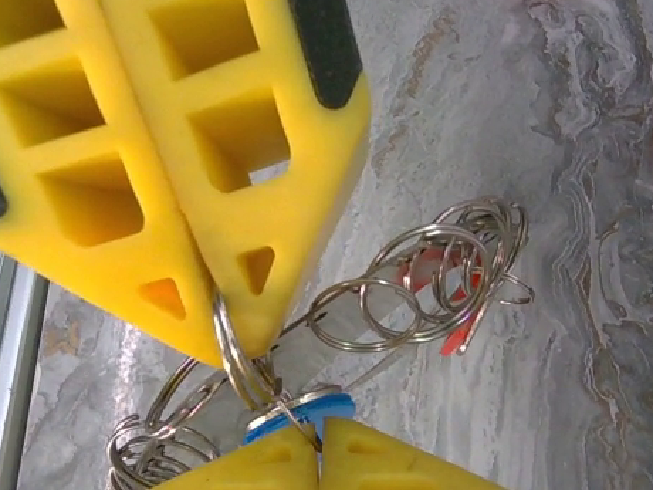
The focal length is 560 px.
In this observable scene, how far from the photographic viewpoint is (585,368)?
0.817 feet

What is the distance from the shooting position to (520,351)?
25.3 cm

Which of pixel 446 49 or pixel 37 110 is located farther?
pixel 446 49

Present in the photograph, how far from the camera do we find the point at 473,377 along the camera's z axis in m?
0.248

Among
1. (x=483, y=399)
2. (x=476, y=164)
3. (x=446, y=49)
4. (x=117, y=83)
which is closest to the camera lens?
(x=117, y=83)

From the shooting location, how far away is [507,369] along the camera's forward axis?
25.0 centimetres

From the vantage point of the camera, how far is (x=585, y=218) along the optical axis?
0.278m

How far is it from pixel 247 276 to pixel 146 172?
18 mm

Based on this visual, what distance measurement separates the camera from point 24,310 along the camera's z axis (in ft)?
0.868

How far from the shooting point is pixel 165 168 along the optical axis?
0.065 m

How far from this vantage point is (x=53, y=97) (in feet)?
0.219

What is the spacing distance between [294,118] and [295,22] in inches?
0.41

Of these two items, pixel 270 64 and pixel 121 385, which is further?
pixel 121 385

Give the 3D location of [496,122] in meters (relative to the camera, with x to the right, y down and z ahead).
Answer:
(0.092, -0.066, 0.301)

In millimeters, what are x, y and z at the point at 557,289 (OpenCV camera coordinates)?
(109, 21, 264)

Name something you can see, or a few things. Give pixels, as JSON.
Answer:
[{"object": "red-headed key", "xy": [459, 334]}, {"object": "blue-headed key", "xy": [293, 412]}]

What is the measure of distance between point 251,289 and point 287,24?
0.106 feet

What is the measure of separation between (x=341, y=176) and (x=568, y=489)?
21.9 centimetres
